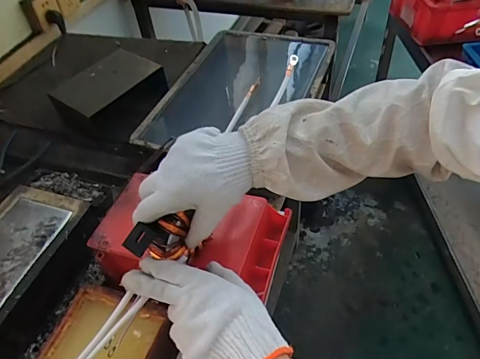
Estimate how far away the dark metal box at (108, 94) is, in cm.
85.1
